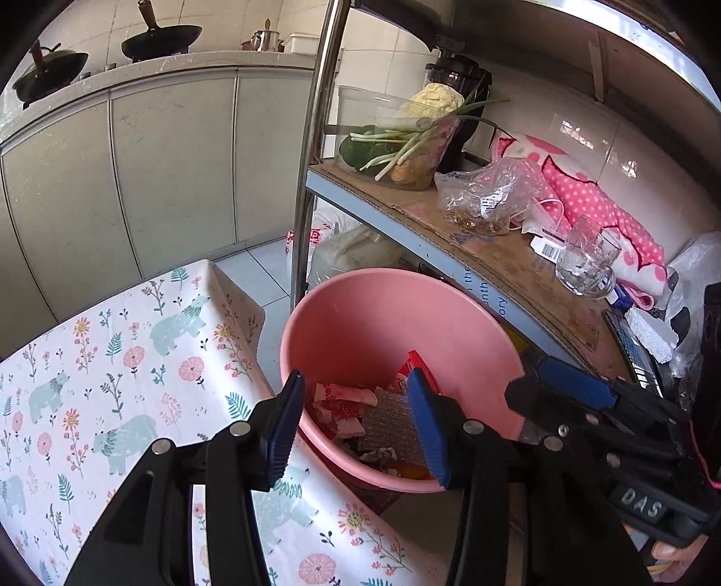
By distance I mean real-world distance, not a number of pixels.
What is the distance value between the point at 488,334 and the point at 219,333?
0.262 m

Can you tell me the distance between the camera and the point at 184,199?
712mm

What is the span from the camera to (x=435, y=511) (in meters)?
0.436

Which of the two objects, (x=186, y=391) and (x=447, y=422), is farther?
(x=186, y=391)

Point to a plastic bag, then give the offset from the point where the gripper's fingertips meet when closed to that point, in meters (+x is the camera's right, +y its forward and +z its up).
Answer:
(491, 194), offset (0.167, 0.170, 0.176)

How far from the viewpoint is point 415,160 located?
0.388 meters

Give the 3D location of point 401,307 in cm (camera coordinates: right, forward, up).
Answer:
(5.1, 32.4, -0.1)

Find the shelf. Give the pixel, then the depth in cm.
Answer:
(495, 261), 30.6 cm

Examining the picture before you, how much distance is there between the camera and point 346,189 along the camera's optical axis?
1.361 feet

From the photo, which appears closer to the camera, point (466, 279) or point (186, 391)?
point (186, 391)

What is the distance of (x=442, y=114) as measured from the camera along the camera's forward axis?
33.9 centimetres

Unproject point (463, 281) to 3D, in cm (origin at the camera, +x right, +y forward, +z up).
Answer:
(13.6, 33.9, 3.3)

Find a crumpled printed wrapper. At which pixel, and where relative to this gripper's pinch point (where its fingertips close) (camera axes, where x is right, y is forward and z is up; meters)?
(342,401), offset (-0.020, 0.203, -0.084)

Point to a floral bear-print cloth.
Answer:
[112,360]

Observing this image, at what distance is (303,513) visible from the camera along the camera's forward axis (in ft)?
0.429

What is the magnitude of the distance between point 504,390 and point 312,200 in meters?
0.477

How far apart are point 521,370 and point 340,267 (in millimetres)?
374

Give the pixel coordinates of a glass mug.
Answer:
[586, 261]

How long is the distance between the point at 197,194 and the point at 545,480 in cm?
98.6

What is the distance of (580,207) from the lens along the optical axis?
1.202 feet

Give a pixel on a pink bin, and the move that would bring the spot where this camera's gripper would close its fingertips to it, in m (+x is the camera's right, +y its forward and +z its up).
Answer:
[360,315], offset (0.003, 0.184, 0.024)

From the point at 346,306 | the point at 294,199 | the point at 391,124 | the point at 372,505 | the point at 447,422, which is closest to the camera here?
the point at 447,422

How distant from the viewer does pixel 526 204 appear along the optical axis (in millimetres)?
319
